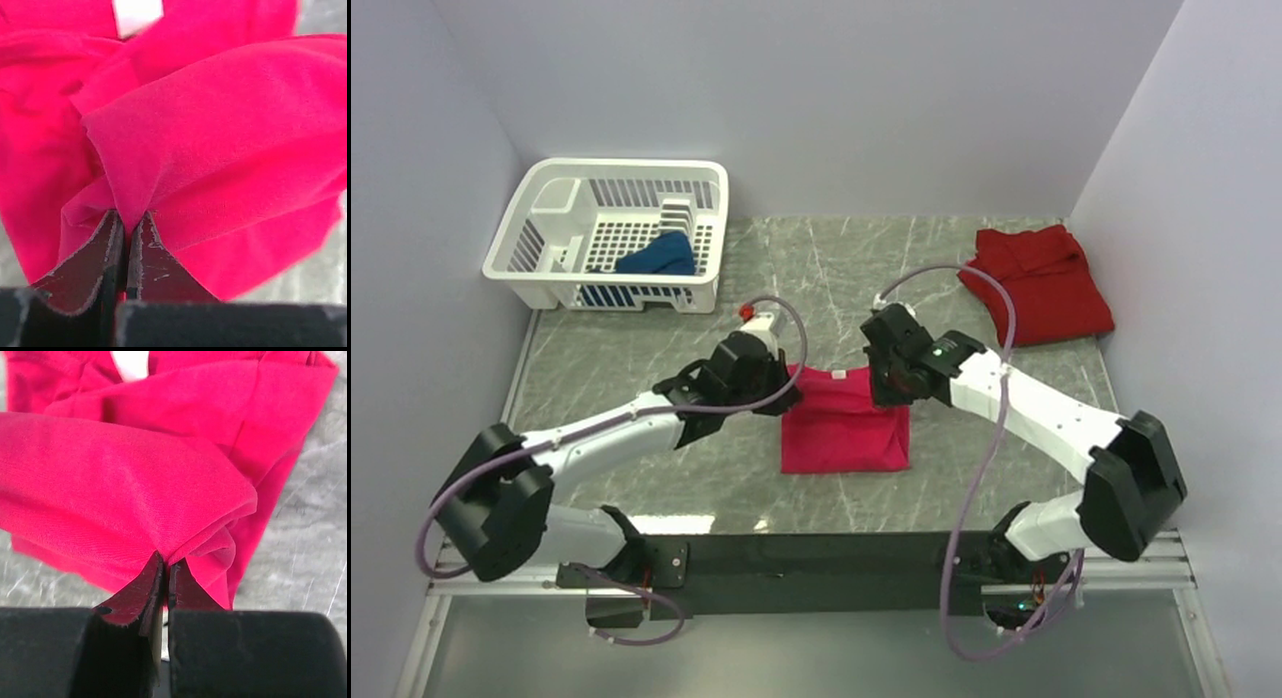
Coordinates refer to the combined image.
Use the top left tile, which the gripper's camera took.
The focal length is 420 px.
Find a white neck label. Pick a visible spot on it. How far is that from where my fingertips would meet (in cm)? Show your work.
Where the fingertips would meet: at (132, 219), depth ≈ 14.9 cm
White neck label: at (138, 10), depth ≈ 22.8 cm
Ahead = object depth - fingertip depth = 22.8 - 14.9 = 7.9 cm
Right of the fingertips ≈ 0.0 cm
Down from the fingertips ≈ -10.5 cm
Straight-line distance = √(ahead² + right² + down²) = √(7.9² + 0.0² + (-10.5)²) = 13.1 cm
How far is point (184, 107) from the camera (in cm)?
15.4
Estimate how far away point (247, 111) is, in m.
0.16
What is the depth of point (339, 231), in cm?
34.6
